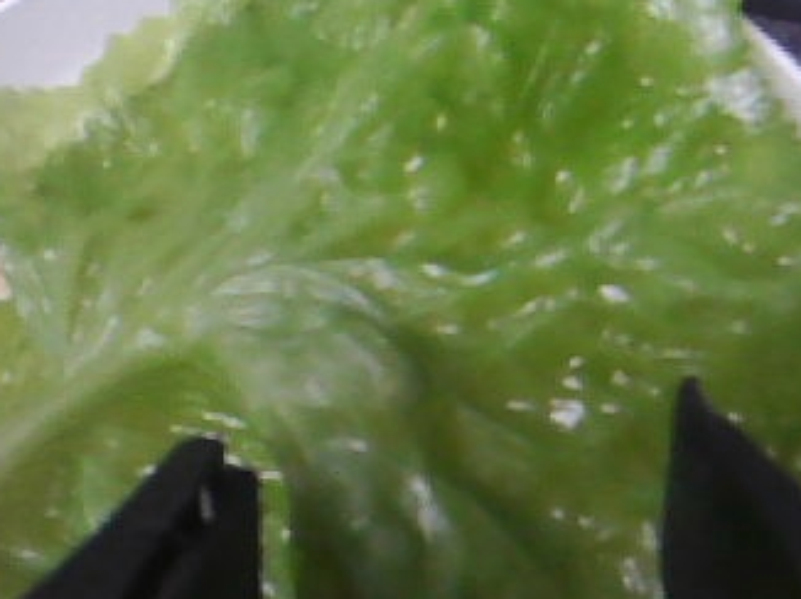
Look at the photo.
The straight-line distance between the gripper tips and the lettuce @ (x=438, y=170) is 5.0 cm.
